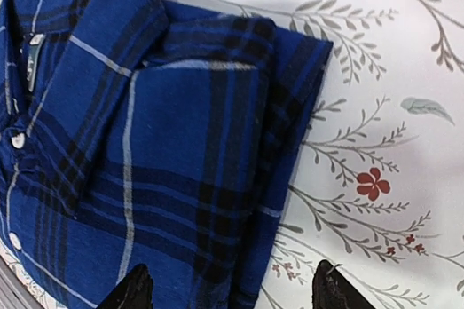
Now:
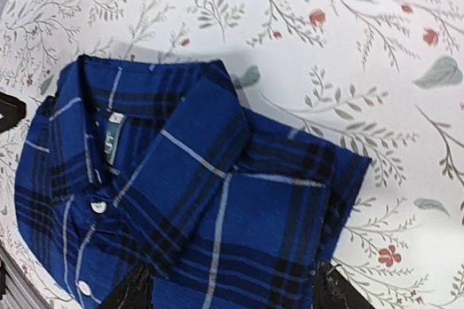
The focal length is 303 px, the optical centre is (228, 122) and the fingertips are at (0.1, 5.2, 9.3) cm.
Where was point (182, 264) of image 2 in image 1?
[93, 198]
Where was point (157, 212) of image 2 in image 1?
[65, 135]
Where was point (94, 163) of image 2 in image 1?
[13, 92]
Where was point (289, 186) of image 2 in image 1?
[205, 73]
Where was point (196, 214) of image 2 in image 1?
[99, 129]
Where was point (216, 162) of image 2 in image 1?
[122, 58]
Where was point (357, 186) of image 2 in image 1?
[314, 80]
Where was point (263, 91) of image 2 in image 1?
out of view
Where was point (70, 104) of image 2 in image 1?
out of view
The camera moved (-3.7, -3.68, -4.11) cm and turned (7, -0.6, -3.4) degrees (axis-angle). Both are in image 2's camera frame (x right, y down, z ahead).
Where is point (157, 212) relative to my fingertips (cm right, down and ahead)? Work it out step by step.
Match in image 1: (65, 135)
Lens distortion: too large to triangulate
Estimated depth ≈ 17.7 cm
Right of the camera ≈ -4.3 cm
Down from the camera ≈ 5.5 cm
From the fingertips = (right, down, depth) − fingertips = (-4.3, 5.5, 17.7) − (0.1, 5.2, 9.3) = (-4.4, 0.3, 8.4) cm
Between the fingers? no
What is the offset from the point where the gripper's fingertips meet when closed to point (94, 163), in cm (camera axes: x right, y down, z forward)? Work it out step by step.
Match in image 1: (13, 92)
Lens distortion: too large to triangulate
Estimated depth ≈ 20.1 cm
Right of the camera ≈ -9.5 cm
Down from the camera ≈ 2.9 cm
From the fingertips = (right, down, depth) − fingertips = (-9.5, 2.9, 20.1) − (0.1, 5.2, 9.3) = (-9.6, -2.3, 10.8) cm
Between the fingers? no
